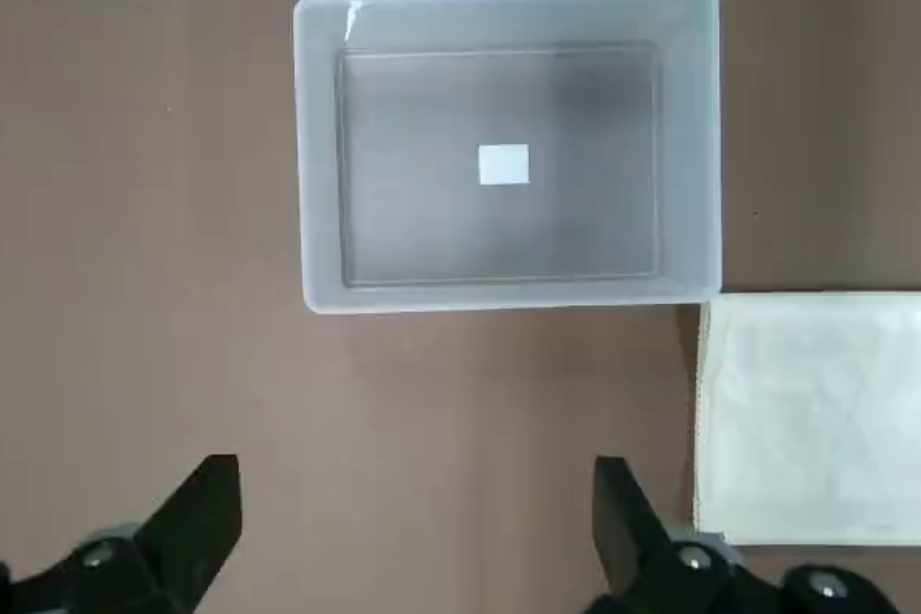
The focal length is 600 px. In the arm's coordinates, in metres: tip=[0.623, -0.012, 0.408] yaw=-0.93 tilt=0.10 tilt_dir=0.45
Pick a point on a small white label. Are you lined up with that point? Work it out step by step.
Small white label: pixel (503, 165)
Going straight down, the gripper lands at: (442, 313)
Offset right in the image ≈ 0.057 m
Offset up in the image ≈ 0.137 m
Image right, in the arm's axes = (cos(yaw), sin(yaw)) = (cos(-0.93), sin(-0.93)) = (0.598, -0.802)
Image up, in the arm's axes = (-sin(yaw), cos(yaw)) = (0.802, 0.598)
Move = offset right × image right + offset up × image up = 0.057 × (0.598, -0.802) + 0.137 × (0.802, 0.598) = (0.144, 0.036) m
Goal = tip + move = (0.623, -0.012) + (0.144, 0.036) = (0.767, 0.024) m
Distance to move = √(0.144² + 0.036²) = 0.148 m
Lined up (within 0.02 m)? 0.148 ≥ 0.02, so no
